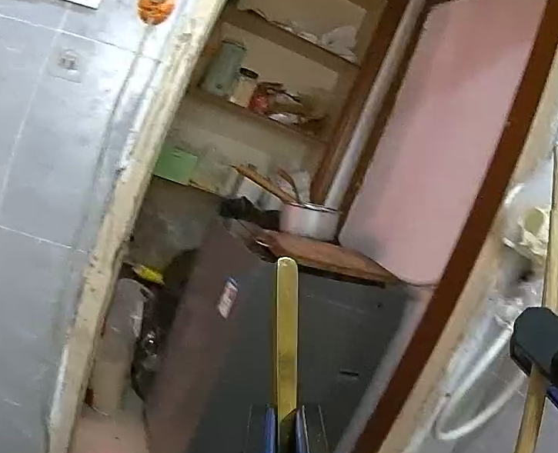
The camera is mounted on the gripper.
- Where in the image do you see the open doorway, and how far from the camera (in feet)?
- x=368, y=194, 6ft
